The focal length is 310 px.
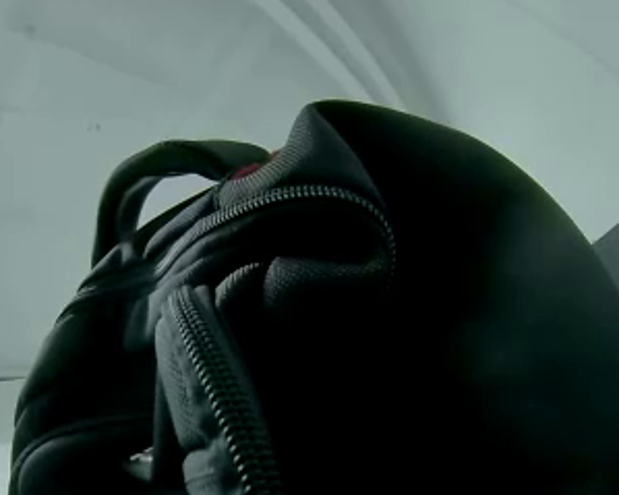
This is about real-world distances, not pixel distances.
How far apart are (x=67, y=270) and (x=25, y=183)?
1.023 m

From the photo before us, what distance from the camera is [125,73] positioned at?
5.982 feet

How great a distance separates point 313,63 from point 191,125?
3.435ft

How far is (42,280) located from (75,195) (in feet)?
3.427

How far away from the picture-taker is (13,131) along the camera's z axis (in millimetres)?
1598

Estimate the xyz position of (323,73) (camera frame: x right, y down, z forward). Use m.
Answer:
(0.139, -1.406, 2.552)

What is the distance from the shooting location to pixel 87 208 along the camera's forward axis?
2.286 metres

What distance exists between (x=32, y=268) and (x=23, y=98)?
158.3cm

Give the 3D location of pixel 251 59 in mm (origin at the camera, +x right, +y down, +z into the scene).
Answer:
(-368, -1361, 2198)

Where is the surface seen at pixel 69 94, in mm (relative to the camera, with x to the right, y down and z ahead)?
(-1455, -1094, 1693)

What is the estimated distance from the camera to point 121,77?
1826mm

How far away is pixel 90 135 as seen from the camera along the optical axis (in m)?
1.949

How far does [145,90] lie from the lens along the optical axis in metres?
1.972

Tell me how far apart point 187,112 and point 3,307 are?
2.671m

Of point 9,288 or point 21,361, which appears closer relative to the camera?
point 9,288

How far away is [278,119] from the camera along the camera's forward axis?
2679mm

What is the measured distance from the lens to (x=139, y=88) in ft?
6.362

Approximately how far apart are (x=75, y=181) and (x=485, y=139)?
294.3 centimetres

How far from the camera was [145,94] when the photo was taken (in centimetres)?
199.4
